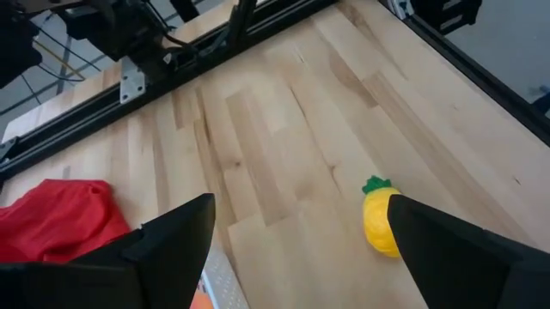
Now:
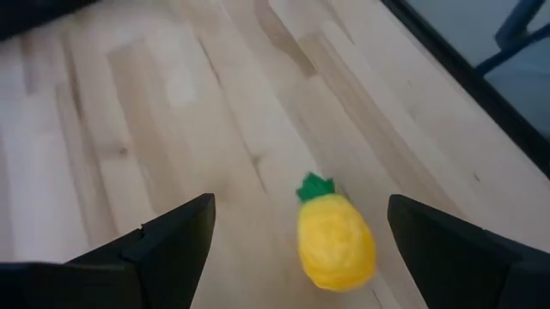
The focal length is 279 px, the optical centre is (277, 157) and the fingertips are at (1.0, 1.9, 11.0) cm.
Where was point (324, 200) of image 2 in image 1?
[381, 190]
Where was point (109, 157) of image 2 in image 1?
[229, 168]
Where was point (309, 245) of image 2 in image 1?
[370, 218]
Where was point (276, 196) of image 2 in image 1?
[346, 193]
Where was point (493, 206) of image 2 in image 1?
[535, 205]
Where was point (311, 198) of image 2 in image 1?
[372, 190]
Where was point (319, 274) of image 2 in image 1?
[378, 239]
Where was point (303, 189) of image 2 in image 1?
[367, 186]
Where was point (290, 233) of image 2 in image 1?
[356, 219]
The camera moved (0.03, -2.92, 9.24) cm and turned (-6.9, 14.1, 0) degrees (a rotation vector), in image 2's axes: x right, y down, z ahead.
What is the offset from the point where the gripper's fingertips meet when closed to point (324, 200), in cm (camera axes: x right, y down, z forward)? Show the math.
In image 1: (381, 190)
Lens distortion: small
With the camera's turn undone = (381, 190) rotated by (6.9, -14.1, 0) degrees = (308, 155)
Parallax in y = 155 - 200 = -45 px
Pixels from centre = 155 - 157 = -2 px
Depth = (focal length * move down - pixels from centre * move ahead) / parallax = (279 * (-2.92) - (-2) * 9.24) / (-45) = (-814.68 - (-18.48)) / (-45) = -796.2 / (-45) = 17.7 cm
Right of the camera = (x - centre x) * depth / focal length = (324 - 277) * 17.7 / 279 = 3.0 cm
Down from the camera = (y - centre y) * depth / focal length = (200 - 157) * 17.7 / 279 = 2.7 cm
From the fingertips = (right, down, depth) - fingertips = (3.0, 2.7, 17.7) - (1.0, 1.9, 11.0) = (2.0, 0.8, 6.7) cm
Between the fingers? no
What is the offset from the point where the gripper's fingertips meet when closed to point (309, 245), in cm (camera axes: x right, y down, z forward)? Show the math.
In image 1: (370, 218)
Lens distortion: small
With the camera's turn undone = (370, 218) rotated by (6.9, -14.1, 0) degrees = (297, 181)
Parallax in y = 181 - 245 = -64 px
Pixels from centre = 181 - 157 = 24 px
Depth = (focal length * move down - pixels from centre * move ahead) / parallax = (279 * (-2.92) - 24 * 9.24) / (-64) = (-814.68 - 221.76) / (-64) = -1036.44 / (-64) = 16.2 cm
Right of the camera = (x - centre x) * depth / focal length = (309 - 277) * 16.2 / 279 = 1.9 cm
Down from the camera = (y - centre y) * depth / focal length = (245 - 157) * 16.2 / 279 = 5.1 cm
From the fingertips = (right, down, depth) - fingertips = (1.9, 5.1, 16.2) - (1.0, 1.9, 11.0) = (0.9, 3.2, 5.2) cm
Between the fingers? no
